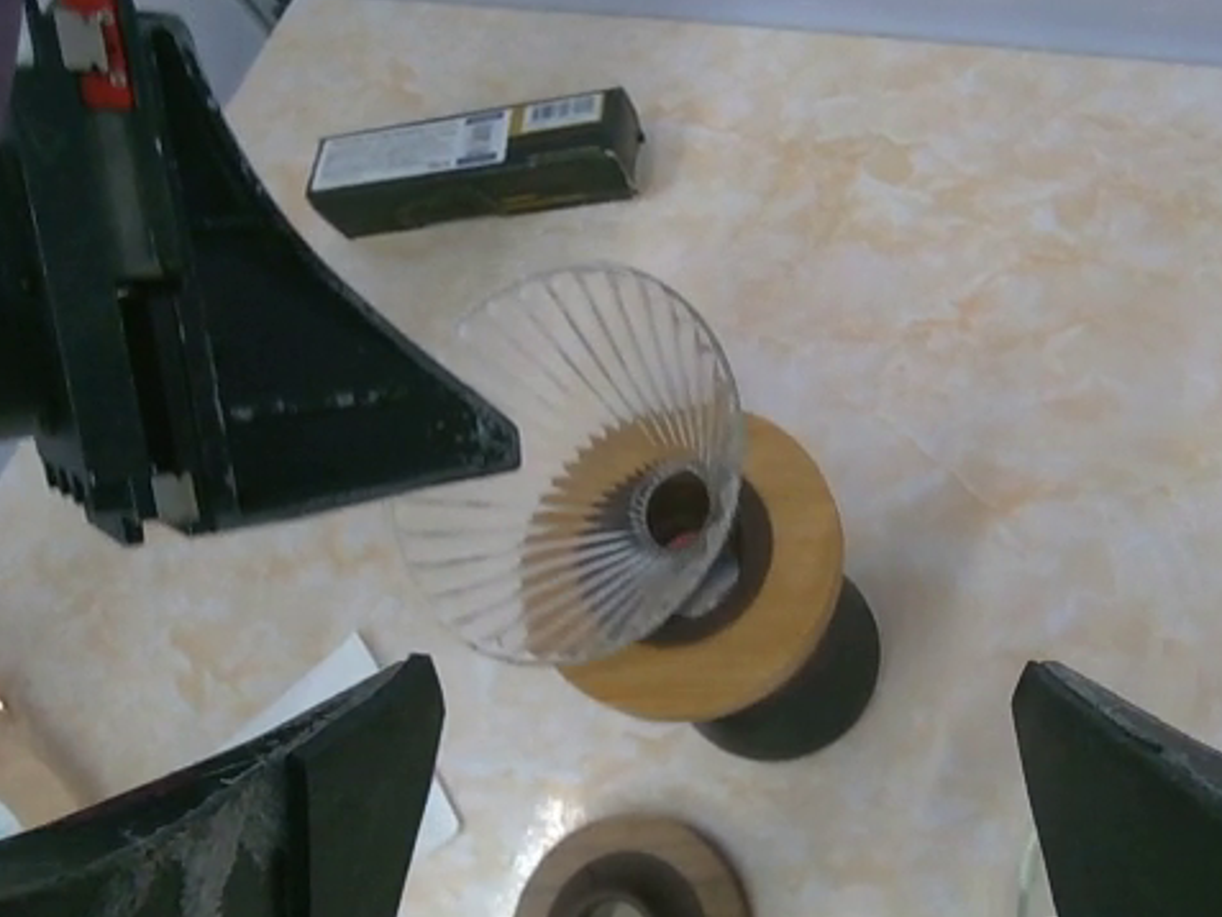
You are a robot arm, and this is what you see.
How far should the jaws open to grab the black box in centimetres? 5.2 cm
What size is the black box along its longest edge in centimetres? 18.8 cm
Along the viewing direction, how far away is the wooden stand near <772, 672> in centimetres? 28.5 cm
